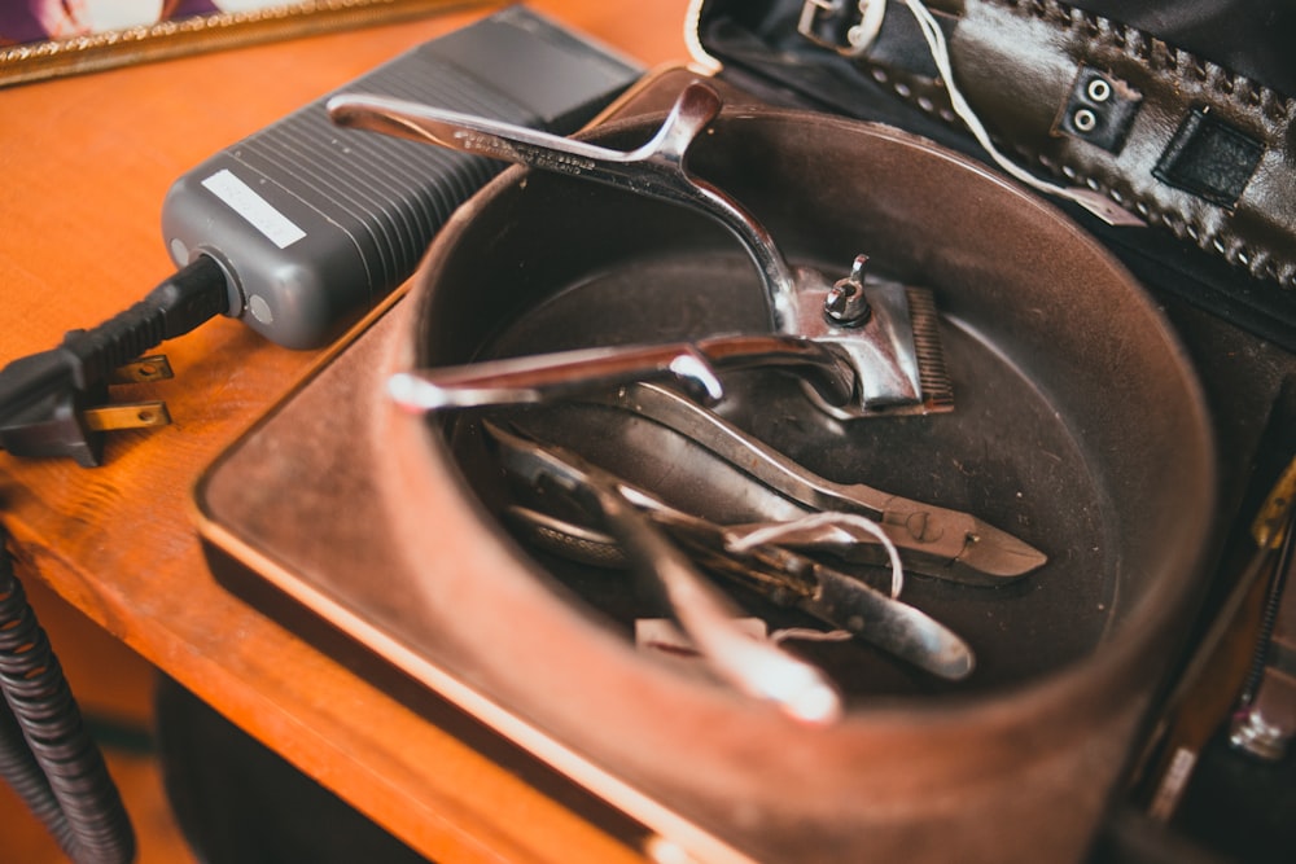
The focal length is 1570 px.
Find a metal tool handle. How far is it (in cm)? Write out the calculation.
Position in the image: (596, 163)
Endpoints: (328, 101), (787, 264)
Size in the image = √((787 - 328)² + (264 - 101)²) = 487 px
Real size ≈ 10.7 cm
Distance from the camera = focal length × real size / size in the image = 1570 × 10.7 / 487 = 34.5 cm
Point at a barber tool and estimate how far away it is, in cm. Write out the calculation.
Position in the image: (795, 299)
Endpoints: (333, 97), (950, 387)
Size in the image = √((950 - 333)² + (387 - 97)²) = 682 px
Real size ≈ 15.5 cm
Distance from the camera = focal length × real size / size in the image = 1570 × 15.5 / 682 = 35.7 cm
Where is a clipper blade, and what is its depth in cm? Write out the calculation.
Position in the image: (929, 352)
Endpoints: (919, 288), (940, 412)
Size in the image = √((940 - 919)² + (412 - 288)²) = 126 px
Real size ≈ 2.9 cm
Distance from the camera = focal length × real size / size in the image = 1570 × 2.9 / 126 = 36.1 cm
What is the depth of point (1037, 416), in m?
0.369
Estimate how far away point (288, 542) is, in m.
0.311
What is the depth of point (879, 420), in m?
0.363
